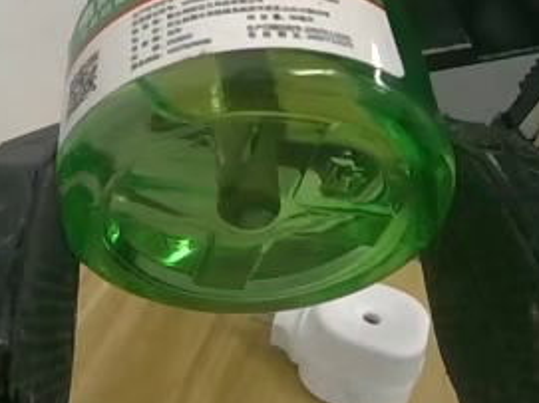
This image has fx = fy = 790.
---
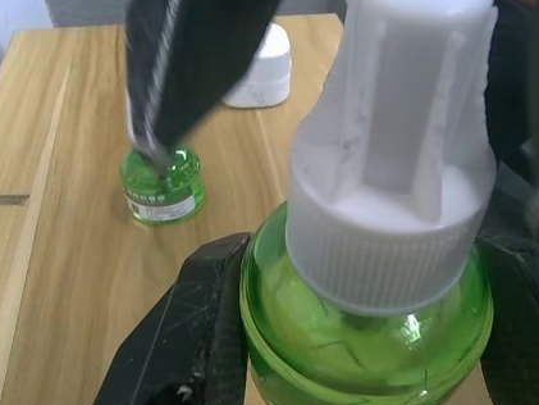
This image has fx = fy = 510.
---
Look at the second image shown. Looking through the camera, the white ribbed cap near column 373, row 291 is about 6.1cm away.
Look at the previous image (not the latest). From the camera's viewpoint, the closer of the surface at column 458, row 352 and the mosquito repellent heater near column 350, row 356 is the surface at column 458, row 352.
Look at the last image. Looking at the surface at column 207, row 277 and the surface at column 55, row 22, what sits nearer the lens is the surface at column 207, row 277.
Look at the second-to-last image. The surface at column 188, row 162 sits 7.7cm from the camera.
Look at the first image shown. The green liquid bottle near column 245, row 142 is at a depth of 7.5cm.
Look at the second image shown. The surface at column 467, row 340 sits 6.9cm from the camera.
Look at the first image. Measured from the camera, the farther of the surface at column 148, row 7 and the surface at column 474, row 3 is the surface at column 474, row 3.
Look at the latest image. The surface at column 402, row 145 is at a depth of 5.4cm.
